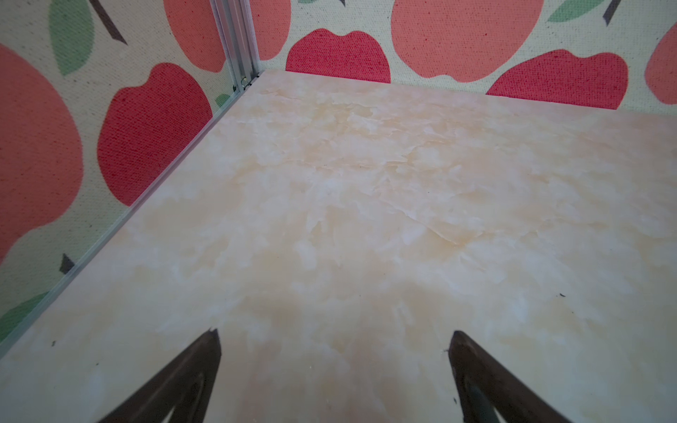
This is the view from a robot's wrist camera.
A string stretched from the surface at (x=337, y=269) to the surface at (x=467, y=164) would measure 18.0 cm.
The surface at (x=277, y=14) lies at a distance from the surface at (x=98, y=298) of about 40.4 cm.
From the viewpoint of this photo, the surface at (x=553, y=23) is 31.2 cm away.
